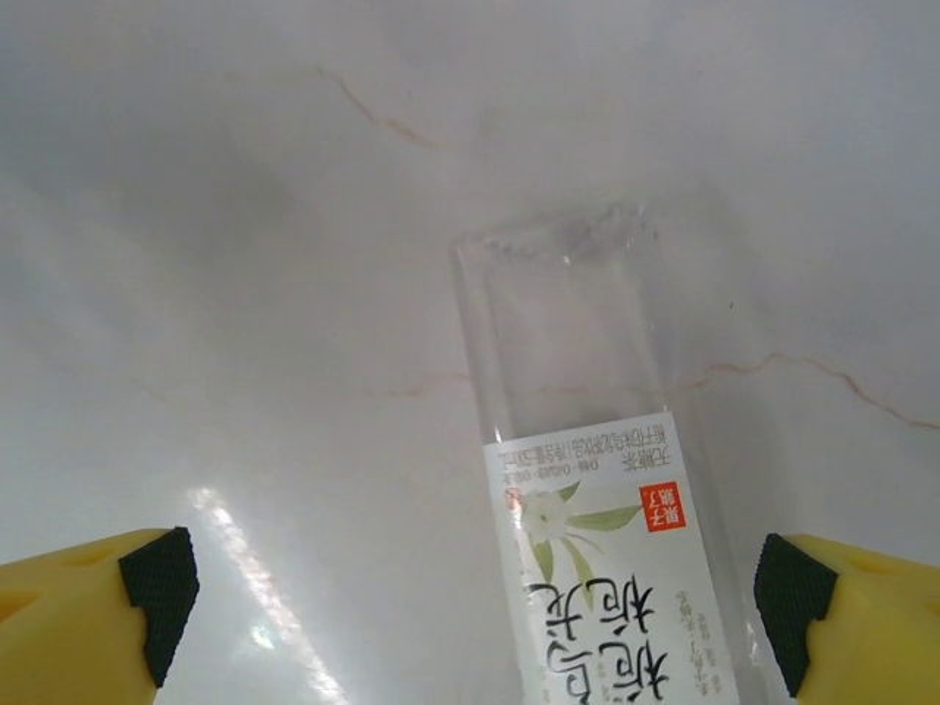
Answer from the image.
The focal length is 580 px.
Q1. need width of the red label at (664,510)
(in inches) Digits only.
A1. 0.4

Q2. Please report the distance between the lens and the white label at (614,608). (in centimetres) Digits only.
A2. 16.1

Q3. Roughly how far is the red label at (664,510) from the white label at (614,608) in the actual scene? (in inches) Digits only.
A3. 1.2

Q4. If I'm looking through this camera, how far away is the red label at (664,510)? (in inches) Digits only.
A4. 6.4

